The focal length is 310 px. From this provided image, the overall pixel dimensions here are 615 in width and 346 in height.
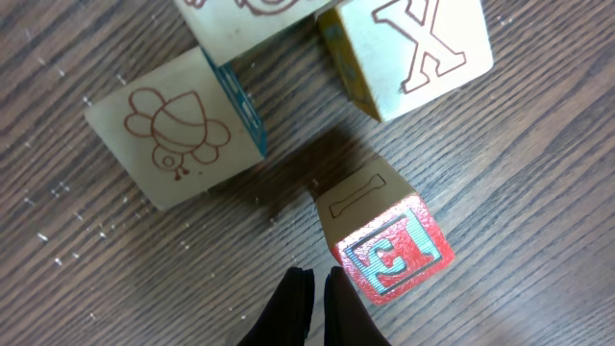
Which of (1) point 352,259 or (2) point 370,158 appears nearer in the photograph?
(1) point 352,259

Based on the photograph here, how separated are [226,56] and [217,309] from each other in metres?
0.11

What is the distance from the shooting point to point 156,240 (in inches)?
4.54

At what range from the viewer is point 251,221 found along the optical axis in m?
0.12

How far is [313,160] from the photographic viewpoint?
111 mm

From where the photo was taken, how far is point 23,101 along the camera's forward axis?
0.305ft

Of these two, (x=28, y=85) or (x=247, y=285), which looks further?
(x=247, y=285)

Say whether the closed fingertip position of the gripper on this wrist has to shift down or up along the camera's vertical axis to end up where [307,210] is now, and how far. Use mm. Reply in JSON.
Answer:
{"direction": "up", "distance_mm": 20}

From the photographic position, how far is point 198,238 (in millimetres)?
117

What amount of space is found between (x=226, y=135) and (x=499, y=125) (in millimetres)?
99

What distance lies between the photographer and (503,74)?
0.352ft

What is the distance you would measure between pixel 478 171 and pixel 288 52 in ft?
0.28

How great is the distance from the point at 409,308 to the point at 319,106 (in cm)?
10.3

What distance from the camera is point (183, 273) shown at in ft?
0.40

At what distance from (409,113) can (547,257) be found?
0.10 meters

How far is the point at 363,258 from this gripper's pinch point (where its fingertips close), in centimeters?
2.0

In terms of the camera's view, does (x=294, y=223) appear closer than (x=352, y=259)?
No

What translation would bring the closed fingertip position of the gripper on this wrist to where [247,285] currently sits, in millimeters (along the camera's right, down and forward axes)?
(-24, 12, 32)

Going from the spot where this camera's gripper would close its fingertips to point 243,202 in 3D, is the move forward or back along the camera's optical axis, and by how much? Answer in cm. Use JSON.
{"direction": "forward", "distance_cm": 1.8}

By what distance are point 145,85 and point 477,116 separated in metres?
0.11

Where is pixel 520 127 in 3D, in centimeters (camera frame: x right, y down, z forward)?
(7.9, -1.7, 11.5)

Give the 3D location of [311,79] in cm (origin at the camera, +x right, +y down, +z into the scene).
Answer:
(0.1, -3.0, 10.0)

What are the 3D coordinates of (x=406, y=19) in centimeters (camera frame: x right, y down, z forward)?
(2.2, -3.4, 6.9)

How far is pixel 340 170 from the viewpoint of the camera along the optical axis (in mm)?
113

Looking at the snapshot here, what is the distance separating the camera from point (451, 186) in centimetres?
12.1
